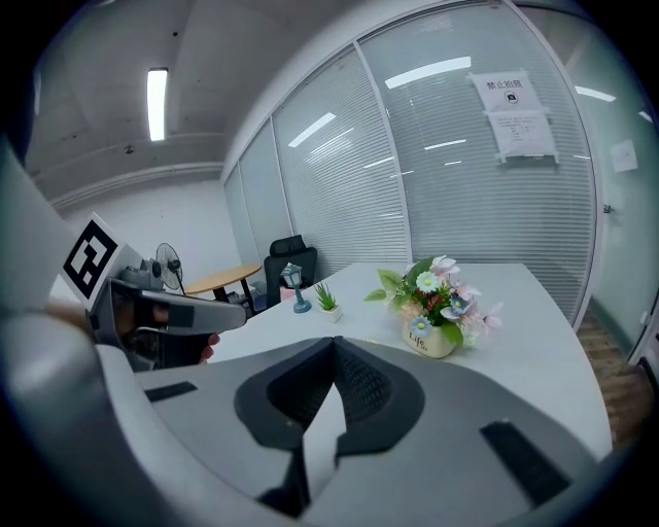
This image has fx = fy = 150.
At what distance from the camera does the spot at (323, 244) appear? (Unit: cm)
I'd estimate 132.5 centimetres.
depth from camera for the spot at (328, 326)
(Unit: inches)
18.0 inches from the camera.
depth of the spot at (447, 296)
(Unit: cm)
Its depth is about 22.2 centimetres.
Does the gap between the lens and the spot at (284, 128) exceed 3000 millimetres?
No
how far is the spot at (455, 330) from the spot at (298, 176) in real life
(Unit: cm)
Straight line: 148.6 centimetres.
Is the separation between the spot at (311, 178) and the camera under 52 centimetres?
No
